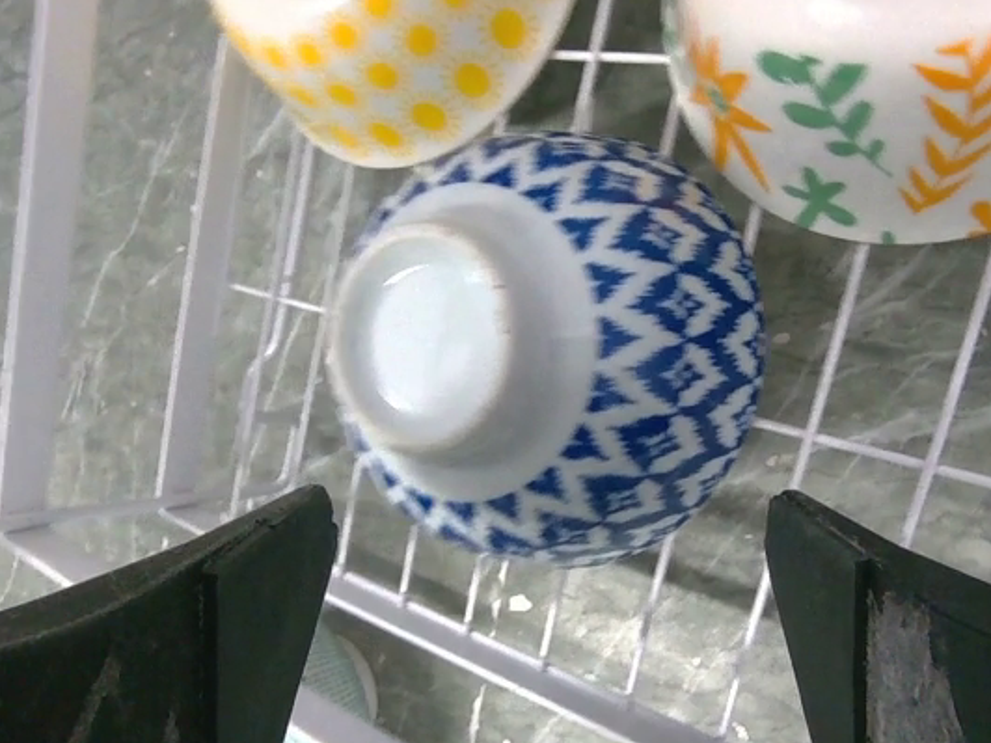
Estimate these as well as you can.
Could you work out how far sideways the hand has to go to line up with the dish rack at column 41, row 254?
left: 0.153 meters
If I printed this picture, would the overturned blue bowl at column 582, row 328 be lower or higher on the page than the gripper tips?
higher
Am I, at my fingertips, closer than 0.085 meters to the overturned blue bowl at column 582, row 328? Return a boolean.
true
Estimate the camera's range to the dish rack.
0.211 meters
